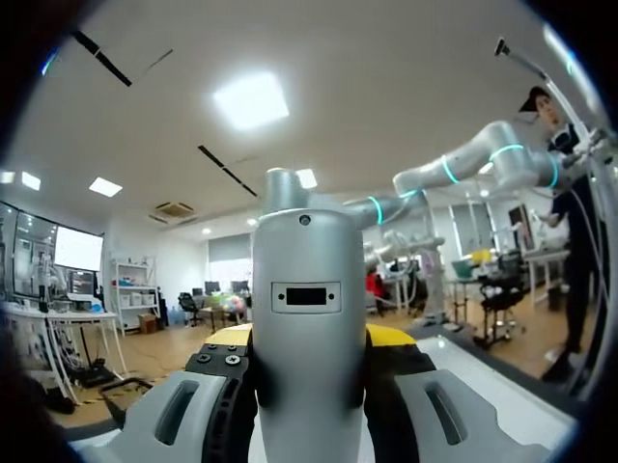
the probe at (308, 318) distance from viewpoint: 7.0 cm
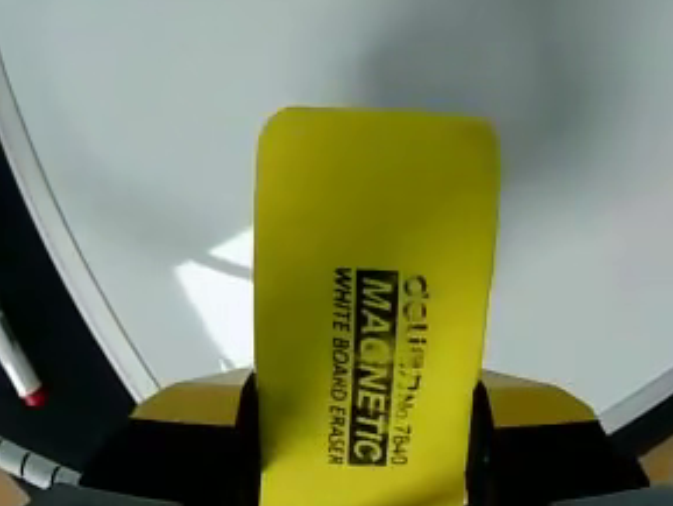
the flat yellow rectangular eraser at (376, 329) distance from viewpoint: 9.1 cm
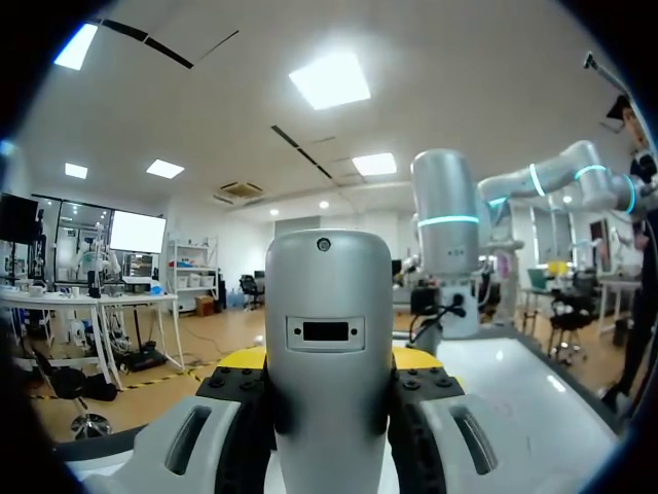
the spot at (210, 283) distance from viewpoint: 435.0 cm
